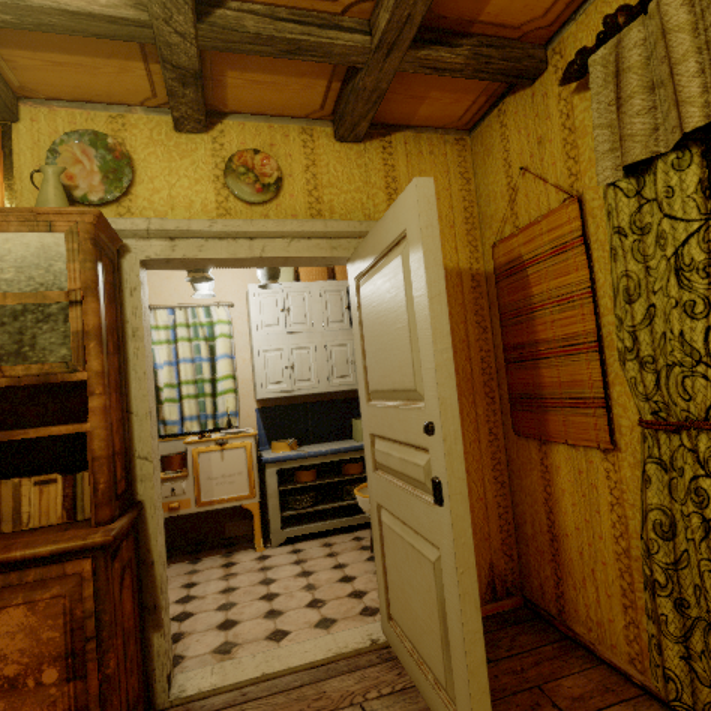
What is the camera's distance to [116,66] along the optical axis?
2.21m

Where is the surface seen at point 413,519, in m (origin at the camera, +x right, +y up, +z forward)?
(0.25, -0.69, 2.02)

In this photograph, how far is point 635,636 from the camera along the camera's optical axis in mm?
1980

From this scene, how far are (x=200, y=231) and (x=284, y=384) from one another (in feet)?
7.87

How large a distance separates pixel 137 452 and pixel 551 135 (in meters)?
2.49

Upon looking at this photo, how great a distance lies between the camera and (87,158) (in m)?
2.43

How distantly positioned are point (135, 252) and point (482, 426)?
6.90 ft

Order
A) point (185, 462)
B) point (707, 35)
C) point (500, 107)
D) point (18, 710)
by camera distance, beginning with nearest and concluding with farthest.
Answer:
point (707, 35) < point (18, 710) < point (500, 107) < point (185, 462)

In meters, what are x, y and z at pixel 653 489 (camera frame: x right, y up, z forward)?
(1.09, -0.49, 1.69)

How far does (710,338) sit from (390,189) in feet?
6.20

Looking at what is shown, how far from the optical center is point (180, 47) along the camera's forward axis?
1942 millimetres

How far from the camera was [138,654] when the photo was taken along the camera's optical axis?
2.17 metres

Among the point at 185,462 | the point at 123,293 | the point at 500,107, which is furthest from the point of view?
the point at 185,462

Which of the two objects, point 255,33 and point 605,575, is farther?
point 605,575

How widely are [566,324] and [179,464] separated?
3.72 metres

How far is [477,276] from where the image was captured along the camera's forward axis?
291 centimetres

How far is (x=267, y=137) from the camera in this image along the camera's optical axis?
105 inches

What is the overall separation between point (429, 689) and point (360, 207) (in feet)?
7.82

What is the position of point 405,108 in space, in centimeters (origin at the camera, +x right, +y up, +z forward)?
(29, 140, 269)

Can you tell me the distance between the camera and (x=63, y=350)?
1.94 m

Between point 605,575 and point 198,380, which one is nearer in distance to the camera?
point 605,575

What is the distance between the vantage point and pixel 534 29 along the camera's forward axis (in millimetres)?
2115
